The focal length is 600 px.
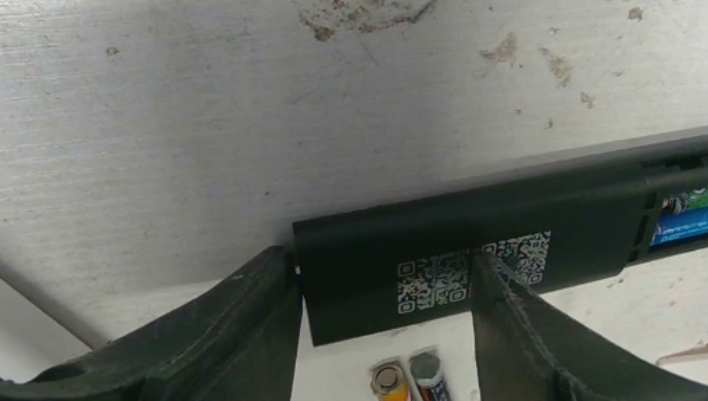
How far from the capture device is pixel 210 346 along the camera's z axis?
8.7 cm

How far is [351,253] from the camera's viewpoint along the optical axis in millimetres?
138

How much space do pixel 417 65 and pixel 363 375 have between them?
107mm

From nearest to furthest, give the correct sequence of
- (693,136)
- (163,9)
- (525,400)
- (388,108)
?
(525,400) → (163,9) → (388,108) → (693,136)

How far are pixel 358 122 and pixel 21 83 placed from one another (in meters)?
0.065

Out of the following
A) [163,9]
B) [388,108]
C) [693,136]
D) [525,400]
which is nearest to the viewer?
[525,400]

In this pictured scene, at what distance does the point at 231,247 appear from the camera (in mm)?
148

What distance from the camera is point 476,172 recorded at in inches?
5.89

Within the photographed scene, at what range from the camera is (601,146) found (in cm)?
15.3

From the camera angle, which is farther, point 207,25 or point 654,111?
point 654,111

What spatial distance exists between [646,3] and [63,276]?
0.480 feet

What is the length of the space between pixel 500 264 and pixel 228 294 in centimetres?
5.6

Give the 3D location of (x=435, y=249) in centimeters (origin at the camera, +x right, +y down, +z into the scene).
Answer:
(2.0, 1.2, 14.3)

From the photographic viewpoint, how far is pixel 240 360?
96mm

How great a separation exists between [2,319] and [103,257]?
0.075 feet

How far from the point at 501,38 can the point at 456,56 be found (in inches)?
0.43

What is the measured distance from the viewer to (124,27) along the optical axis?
0.110 metres

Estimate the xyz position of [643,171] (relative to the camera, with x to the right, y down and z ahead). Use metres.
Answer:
(0.075, -0.008, 0.150)

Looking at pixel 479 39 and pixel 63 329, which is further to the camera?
pixel 63 329

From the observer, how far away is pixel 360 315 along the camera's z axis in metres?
0.152

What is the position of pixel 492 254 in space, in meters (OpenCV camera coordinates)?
(0.032, 0.012, 0.137)

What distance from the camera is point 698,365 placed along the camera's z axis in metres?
0.240

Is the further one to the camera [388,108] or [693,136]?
[693,136]
